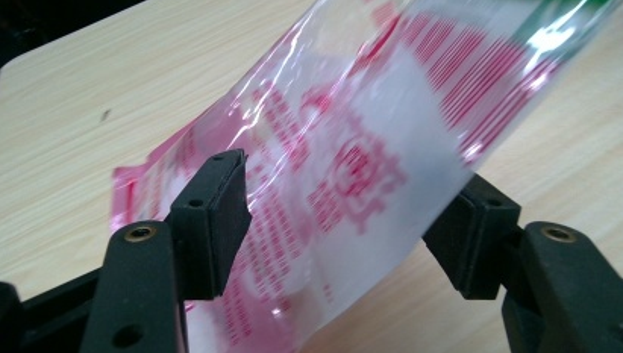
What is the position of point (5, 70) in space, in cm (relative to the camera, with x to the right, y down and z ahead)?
(-35.1, -12.2, 37.2)

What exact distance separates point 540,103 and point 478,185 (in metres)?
0.153

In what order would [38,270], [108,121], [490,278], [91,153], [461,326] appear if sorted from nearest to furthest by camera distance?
[490,278] → [461,326] → [38,270] → [91,153] → [108,121]

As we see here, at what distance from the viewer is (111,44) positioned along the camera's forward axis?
356 mm

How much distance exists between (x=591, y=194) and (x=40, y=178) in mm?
347

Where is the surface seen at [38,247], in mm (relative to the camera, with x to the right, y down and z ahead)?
(-170, 44, 202)

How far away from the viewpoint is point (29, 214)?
221 mm

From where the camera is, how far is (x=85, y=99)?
0.298m

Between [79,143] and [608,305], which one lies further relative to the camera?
[79,143]

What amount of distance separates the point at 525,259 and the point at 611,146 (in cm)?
15.4

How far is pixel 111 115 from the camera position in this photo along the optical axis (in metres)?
0.273

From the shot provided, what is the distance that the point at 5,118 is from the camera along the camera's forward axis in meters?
0.304

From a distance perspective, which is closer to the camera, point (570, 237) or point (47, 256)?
point (570, 237)

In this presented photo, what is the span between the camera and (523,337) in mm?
62

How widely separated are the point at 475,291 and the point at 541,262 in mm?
23

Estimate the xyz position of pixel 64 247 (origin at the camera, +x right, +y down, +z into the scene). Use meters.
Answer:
(-0.151, 0.044, 0.198)

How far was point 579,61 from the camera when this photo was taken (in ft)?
0.683

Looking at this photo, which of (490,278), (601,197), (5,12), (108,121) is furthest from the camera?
(5,12)

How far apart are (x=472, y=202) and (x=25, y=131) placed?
0.360 metres

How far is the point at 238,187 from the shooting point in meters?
0.093

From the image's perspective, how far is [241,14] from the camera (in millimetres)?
338

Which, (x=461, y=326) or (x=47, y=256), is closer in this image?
(x=461, y=326)

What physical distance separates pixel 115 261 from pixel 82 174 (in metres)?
0.215
